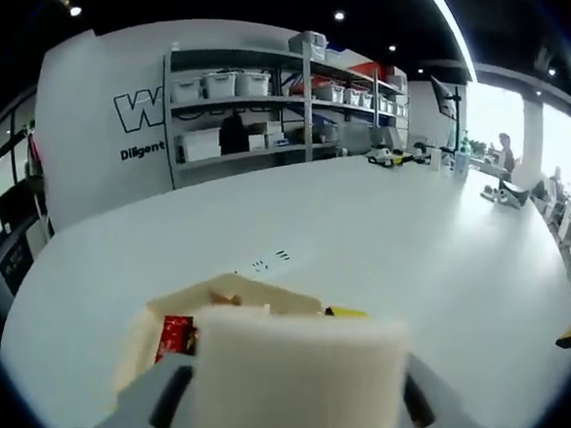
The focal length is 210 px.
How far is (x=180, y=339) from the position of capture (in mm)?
149

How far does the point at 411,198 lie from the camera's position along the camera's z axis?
1.676ft

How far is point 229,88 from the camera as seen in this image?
153.8 cm

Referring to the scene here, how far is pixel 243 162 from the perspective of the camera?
8.062ft

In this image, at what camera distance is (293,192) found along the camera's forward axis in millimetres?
581

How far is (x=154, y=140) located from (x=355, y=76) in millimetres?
2847

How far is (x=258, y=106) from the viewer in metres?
2.240

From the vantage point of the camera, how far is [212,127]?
2.125 metres

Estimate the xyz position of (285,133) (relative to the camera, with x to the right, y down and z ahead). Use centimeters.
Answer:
(0.3, -109.3, 264.8)

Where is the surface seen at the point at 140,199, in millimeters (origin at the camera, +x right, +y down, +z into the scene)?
(-1624, -167, 1887)

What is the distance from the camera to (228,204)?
524mm

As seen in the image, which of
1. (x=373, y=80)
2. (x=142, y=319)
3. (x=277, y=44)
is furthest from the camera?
(x=373, y=80)

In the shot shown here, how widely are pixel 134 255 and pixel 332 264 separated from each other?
1.188 ft

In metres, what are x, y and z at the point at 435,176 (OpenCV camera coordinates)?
(0.700, -0.181, 0.766)

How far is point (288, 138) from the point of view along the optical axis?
269.2cm

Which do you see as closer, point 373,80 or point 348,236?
point 348,236

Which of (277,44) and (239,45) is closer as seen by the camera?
(239,45)

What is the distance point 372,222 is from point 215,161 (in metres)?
1.673

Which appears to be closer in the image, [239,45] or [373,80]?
[239,45]

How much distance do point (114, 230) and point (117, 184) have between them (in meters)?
1.864

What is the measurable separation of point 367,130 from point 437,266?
261.3cm

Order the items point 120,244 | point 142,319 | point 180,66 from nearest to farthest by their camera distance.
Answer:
1. point 142,319
2. point 120,244
3. point 180,66

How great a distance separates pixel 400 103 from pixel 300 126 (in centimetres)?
270.0
